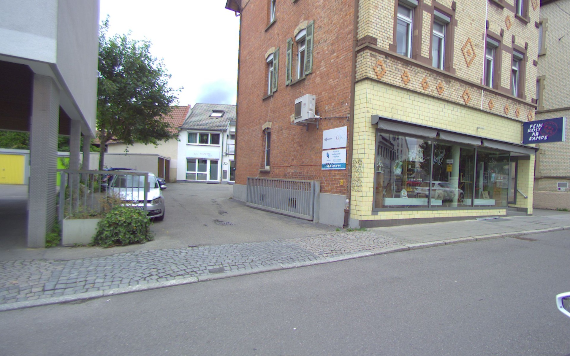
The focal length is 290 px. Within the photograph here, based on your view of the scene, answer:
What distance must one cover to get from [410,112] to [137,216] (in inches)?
316

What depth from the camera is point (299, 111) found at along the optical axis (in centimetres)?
995

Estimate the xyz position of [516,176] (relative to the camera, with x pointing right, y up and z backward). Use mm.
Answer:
(10360, 139, -13195)

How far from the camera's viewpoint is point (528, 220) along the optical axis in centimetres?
1042

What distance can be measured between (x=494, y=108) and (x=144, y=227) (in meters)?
13.1

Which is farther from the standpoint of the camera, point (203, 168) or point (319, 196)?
point (203, 168)

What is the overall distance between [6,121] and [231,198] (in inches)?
389

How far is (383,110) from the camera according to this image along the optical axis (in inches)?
334

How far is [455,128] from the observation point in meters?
10.2

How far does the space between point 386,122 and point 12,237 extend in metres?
9.04

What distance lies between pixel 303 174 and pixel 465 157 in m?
22.9

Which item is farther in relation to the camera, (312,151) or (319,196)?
(312,151)

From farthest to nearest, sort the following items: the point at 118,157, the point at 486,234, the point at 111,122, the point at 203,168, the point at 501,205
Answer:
the point at 203,168, the point at 118,157, the point at 111,122, the point at 501,205, the point at 486,234

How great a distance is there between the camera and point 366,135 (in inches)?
320

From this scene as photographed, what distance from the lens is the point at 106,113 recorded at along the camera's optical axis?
17.5m

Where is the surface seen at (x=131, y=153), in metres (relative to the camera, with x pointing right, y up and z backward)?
(-12.51, 2.05, -23.40)

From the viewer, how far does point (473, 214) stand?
11.0 meters

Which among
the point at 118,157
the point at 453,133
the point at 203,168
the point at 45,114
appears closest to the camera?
the point at 45,114

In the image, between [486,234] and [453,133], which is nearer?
[486,234]

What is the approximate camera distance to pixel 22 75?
5837mm

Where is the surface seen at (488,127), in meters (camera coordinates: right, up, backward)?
(7.78, 1.96, -11.30)

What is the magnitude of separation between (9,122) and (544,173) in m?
27.4

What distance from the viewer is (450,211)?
404 inches
